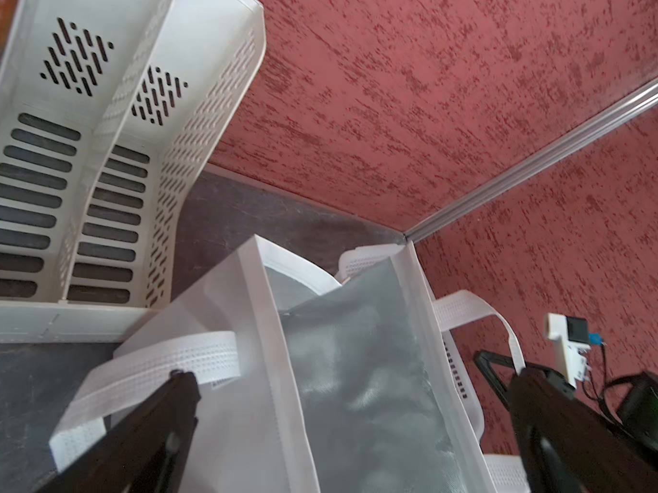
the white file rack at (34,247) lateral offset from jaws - left by 32 cm
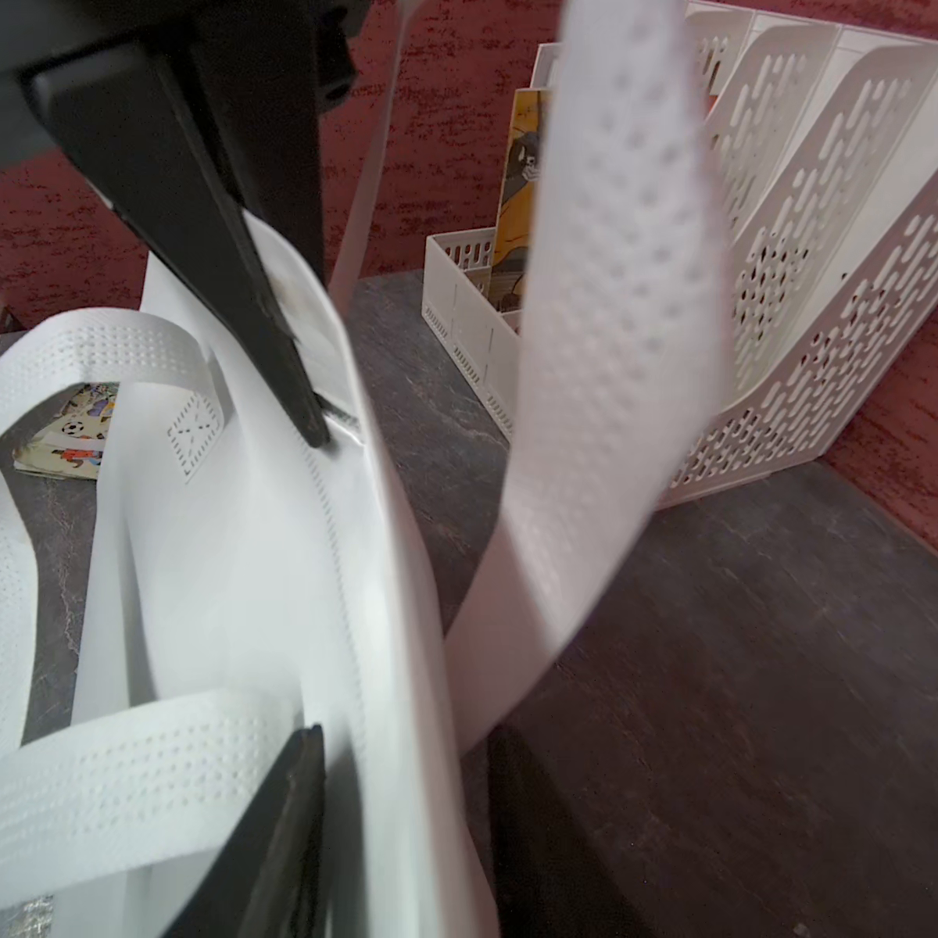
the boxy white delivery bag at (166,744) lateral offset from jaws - left by 4 cm
